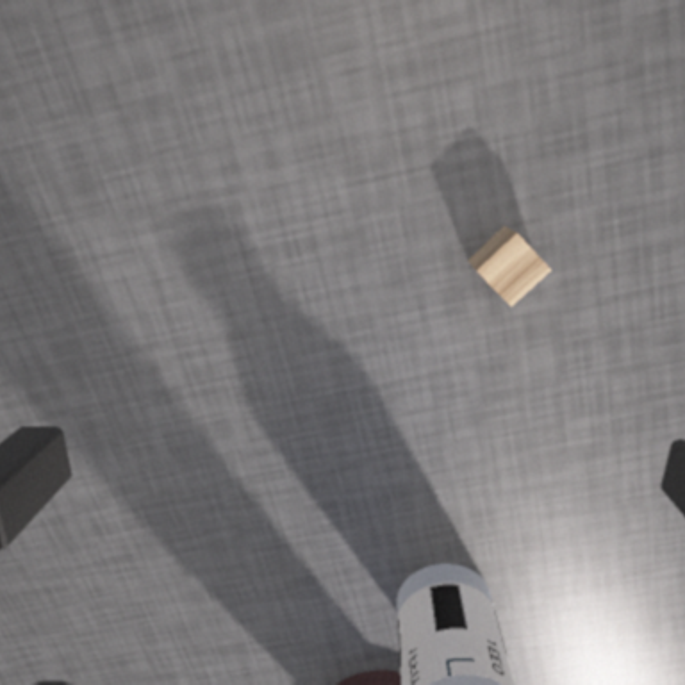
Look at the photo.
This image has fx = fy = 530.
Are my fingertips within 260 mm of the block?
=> Yes.
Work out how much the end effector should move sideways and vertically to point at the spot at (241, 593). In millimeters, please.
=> 81 mm left, then 211 mm down.
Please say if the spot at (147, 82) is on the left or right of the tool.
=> Left.
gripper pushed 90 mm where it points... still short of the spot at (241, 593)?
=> Yes.
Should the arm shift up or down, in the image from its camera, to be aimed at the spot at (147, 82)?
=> Up.
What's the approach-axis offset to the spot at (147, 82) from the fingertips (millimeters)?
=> 179 mm.
